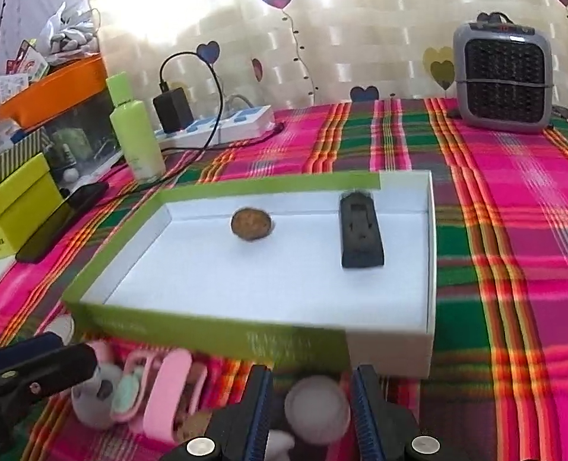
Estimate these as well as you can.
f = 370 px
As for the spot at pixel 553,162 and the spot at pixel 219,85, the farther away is the spot at pixel 219,85.
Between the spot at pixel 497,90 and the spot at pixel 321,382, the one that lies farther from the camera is the spot at pixel 497,90.
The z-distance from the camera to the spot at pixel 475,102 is 360 millimeters.
